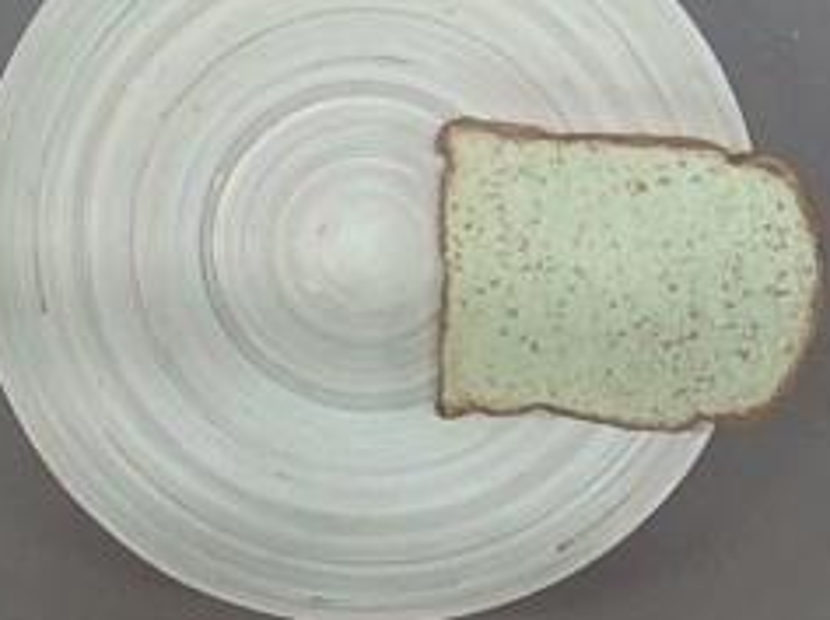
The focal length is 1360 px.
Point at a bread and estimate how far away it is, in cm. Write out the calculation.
Pixel: (628, 274)
Edge pixels: (447, 266), (817, 293)
Size in pixels = √((817 - 447)² + (293 - 266)²) = 371 px
True size ≈ 13.8 cm
Distance from the camera = focal length × true size / size in pixels = 1360 × 13.8 / 371 = 50.6 cm
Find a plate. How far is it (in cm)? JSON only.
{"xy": [208, 152], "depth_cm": 53.3}
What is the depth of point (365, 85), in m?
0.527
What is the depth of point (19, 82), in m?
0.502
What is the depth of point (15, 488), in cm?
58.2
